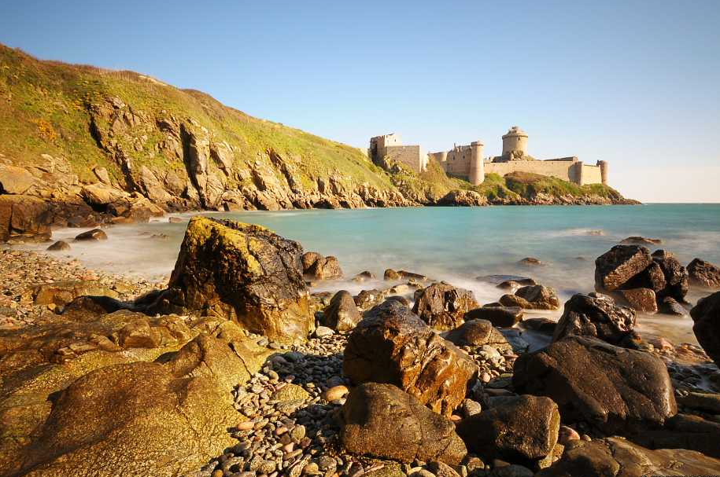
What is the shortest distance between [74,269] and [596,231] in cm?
3273

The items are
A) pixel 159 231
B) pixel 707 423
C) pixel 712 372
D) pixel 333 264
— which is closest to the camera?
pixel 707 423

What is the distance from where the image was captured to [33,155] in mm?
23212

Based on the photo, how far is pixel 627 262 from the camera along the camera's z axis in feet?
29.6

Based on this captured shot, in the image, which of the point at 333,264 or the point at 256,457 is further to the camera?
the point at 333,264

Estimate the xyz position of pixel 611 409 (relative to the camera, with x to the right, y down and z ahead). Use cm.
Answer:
(237, 161, 327)

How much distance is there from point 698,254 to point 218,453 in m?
23.6

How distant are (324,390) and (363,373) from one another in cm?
48

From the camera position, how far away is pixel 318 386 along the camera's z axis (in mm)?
4026

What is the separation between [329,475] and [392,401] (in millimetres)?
771

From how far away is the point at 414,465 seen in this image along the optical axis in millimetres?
2702

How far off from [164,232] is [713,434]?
21390 mm

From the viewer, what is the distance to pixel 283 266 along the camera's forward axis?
584 centimetres

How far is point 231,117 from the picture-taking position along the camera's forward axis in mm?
47957

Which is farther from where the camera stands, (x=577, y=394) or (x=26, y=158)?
(x=26, y=158)

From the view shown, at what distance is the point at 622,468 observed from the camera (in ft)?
7.14

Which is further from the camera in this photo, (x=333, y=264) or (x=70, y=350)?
(x=333, y=264)

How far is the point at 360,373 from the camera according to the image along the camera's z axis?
13.0 feet

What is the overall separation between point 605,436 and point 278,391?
3198 mm

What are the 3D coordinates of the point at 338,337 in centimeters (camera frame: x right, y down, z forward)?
(-35, 163, 577)

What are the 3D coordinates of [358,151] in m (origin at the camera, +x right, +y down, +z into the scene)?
(-0.29, -18.33, 72.78)

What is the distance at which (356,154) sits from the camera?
6993 centimetres

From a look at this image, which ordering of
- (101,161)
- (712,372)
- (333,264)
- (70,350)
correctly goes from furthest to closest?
(101,161)
(333,264)
(712,372)
(70,350)
